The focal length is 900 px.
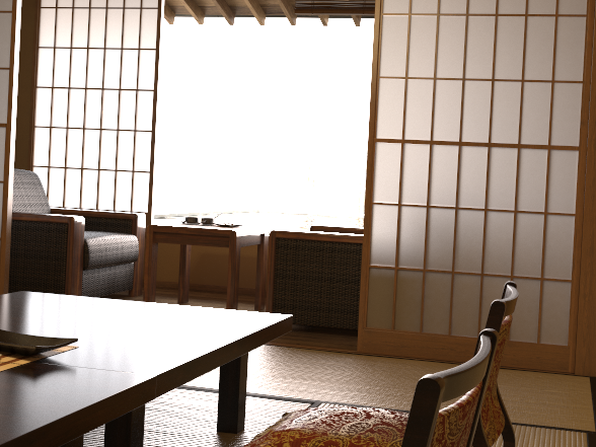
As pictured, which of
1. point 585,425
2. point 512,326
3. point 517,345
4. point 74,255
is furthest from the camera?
point 512,326

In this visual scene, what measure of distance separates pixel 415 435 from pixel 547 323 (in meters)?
6.27

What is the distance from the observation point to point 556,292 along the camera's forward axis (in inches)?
272

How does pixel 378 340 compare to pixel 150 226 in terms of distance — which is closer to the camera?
pixel 378 340

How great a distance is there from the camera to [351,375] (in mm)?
3730

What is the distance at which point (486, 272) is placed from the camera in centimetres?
716

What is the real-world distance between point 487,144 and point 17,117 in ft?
12.9

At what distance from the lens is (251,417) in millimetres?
3025

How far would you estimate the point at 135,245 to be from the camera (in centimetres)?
568

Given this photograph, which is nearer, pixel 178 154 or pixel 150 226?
pixel 150 226

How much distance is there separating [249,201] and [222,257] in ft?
21.1

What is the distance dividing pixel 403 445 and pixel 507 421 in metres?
1.37

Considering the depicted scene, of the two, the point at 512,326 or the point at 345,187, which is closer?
the point at 512,326

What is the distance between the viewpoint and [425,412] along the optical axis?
1189 millimetres

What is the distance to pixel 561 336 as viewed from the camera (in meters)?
6.63

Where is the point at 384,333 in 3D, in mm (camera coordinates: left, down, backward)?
(-405, 515, -4191)

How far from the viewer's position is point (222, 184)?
501 inches

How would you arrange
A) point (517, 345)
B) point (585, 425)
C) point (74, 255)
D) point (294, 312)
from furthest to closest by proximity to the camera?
point (74, 255)
point (294, 312)
point (517, 345)
point (585, 425)

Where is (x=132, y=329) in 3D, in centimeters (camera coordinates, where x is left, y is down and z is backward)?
(46, 30, -254)

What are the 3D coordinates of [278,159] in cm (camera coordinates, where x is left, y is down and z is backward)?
(27, -89, -1247)

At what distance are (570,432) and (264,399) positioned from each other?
1071 mm

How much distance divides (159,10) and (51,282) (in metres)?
2.21

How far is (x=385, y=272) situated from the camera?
22.2 feet
